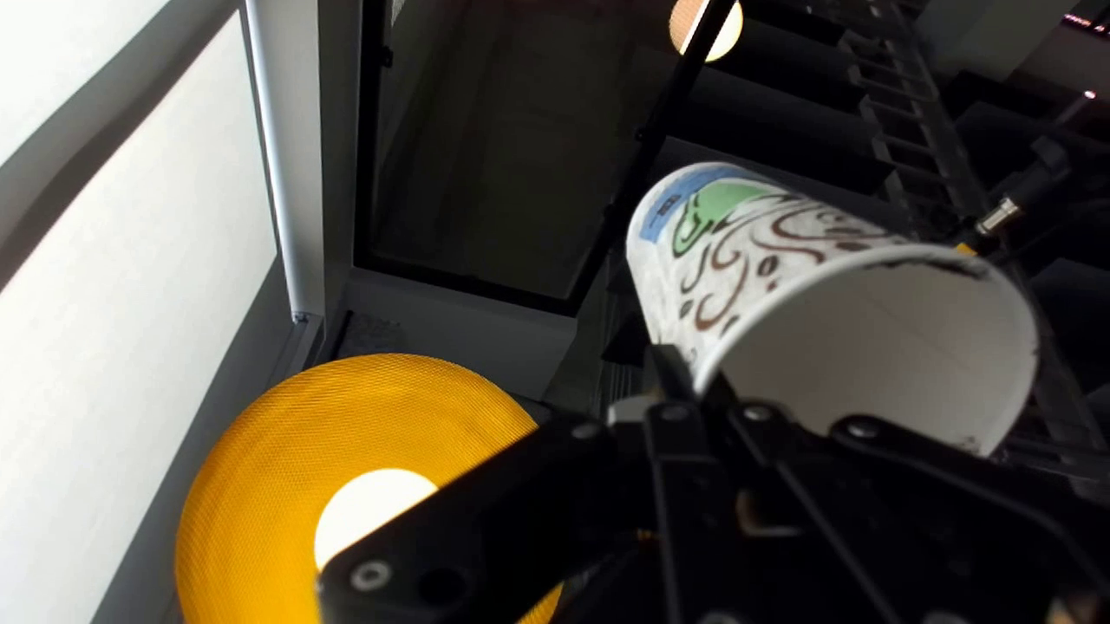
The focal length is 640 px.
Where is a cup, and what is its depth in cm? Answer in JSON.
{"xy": [815, 311], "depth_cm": 21.0}
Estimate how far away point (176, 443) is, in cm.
104.4
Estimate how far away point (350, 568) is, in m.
0.085
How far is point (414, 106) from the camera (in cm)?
148.6
